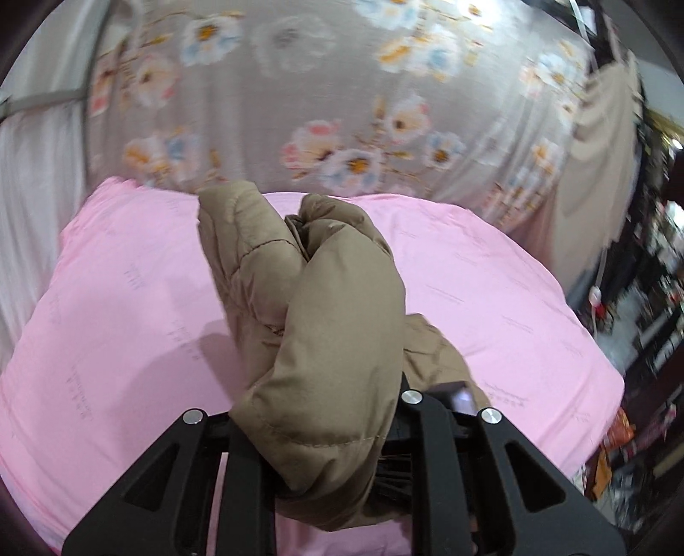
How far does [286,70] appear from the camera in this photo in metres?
0.545

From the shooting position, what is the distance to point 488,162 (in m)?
0.861

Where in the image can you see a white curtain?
[33, 180]

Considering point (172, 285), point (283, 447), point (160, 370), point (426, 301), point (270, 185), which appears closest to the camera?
point (283, 447)

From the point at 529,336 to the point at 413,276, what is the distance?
346 millimetres

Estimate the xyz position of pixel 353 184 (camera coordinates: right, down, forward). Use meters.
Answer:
(0.044, -0.333, 0.897)

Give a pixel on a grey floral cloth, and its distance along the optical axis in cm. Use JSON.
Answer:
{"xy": [342, 107], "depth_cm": 66.6}

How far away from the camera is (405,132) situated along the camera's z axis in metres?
0.767

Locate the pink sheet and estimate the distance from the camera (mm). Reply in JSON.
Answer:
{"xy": [128, 299], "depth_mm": 392}

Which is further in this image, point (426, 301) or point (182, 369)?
point (426, 301)

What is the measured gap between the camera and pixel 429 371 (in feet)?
1.108

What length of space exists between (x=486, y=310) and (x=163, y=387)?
67.9 cm

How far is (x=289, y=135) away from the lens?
2.302 feet

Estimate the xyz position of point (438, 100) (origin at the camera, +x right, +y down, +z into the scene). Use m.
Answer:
(0.321, -0.585, 0.684)

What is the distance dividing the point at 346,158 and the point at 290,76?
33.6 cm

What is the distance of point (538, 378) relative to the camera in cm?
41.3

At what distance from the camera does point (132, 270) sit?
451 millimetres

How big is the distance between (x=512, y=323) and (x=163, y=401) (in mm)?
730

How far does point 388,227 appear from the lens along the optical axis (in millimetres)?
824

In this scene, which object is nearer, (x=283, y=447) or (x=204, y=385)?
(x=283, y=447)
